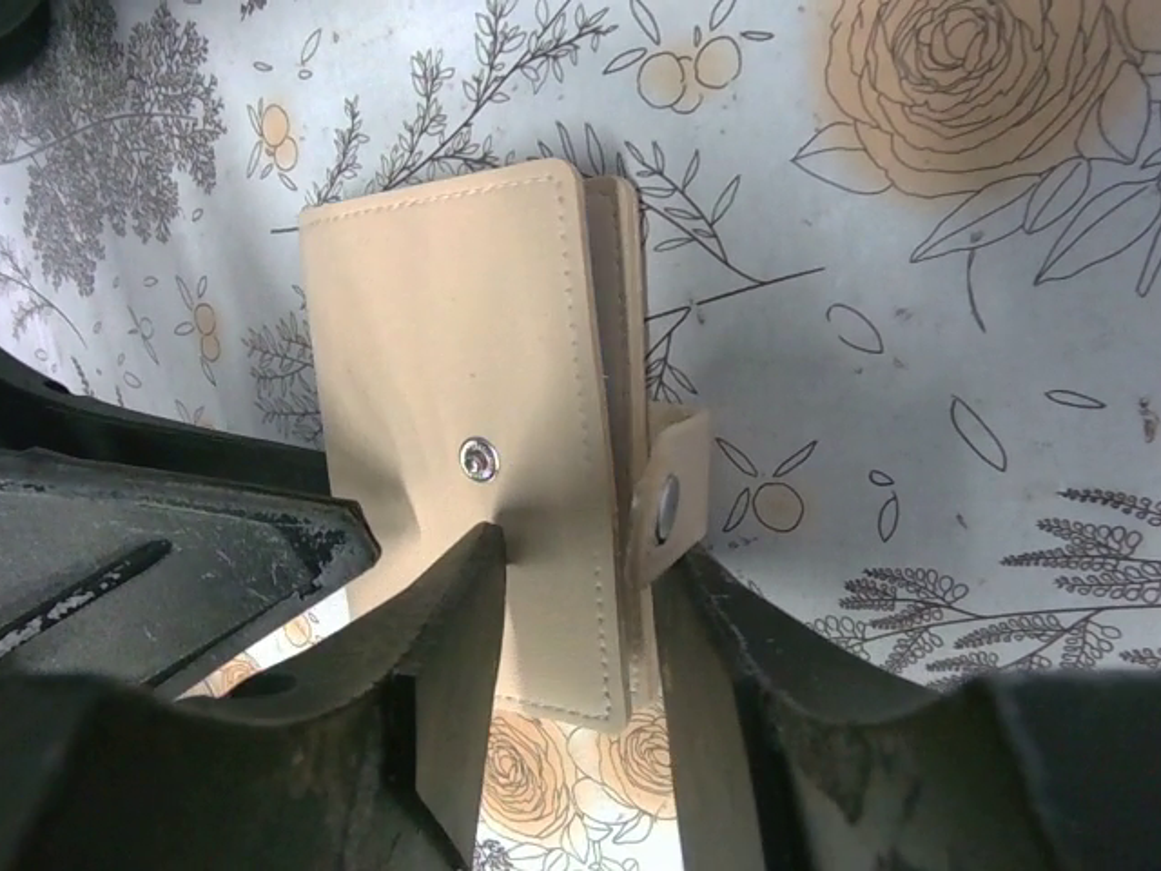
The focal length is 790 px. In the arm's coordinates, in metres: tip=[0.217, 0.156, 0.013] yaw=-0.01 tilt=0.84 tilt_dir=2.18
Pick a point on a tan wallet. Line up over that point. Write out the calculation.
Tan wallet: pixel (470, 271)
Going straight down, the gripper lands at: (578, 540)
Offset right in the picture ~ -0.015 m
Offset up in the picture ~ 0.051 m
Picture right, in the arm's axes = (cos(yaw), sin(yaw)) = (cos(-0.01), sin(-0.01)) = (1.000, -0.010)
Picture up, in the arm's axes = (-sin(yaw), cos(yaw)) = (0.010, 1.000)
Move = offset right * picture right + offset up * picture up = -0.015 * (1.000, -0.010) + 0.051 * (0.010, 1.000) = (-0.014, 0.051) m
Goal = tip + move = (0.217, 0.156) + (-0.014, 0.051) = (0.203, 0.207) m
Distance to move = sqrt((-0.014)**2 + 0.051**2) = 0.053 m
Already lined up (within 0.02 m)? 0.053 >= 0.02, so no
